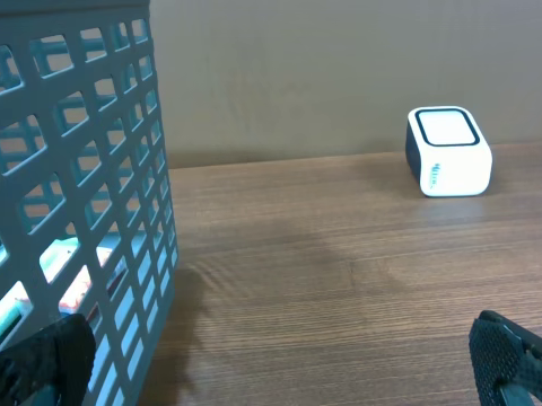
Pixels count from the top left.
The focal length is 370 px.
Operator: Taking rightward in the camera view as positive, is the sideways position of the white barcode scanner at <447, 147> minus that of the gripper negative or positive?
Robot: positive
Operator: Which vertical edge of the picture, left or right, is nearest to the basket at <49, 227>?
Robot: left
